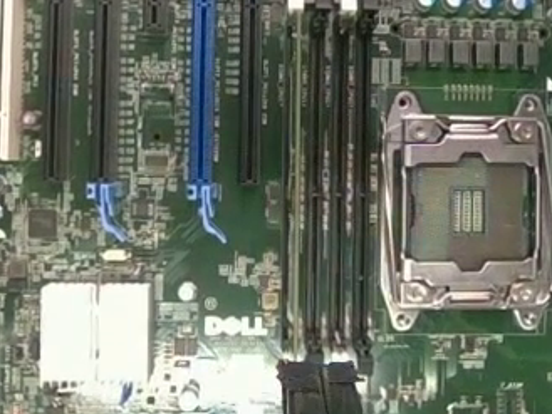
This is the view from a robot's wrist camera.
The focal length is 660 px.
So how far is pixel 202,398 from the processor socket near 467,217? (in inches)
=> About 5.4 in.
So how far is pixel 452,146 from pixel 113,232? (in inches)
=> About 5.7 in.
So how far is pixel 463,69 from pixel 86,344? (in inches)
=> About 7.8 in.
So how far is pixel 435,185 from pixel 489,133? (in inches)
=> About 1.3 in.
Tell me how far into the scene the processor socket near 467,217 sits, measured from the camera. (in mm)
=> About 287 mm.
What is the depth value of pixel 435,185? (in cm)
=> About 28.6 cm.
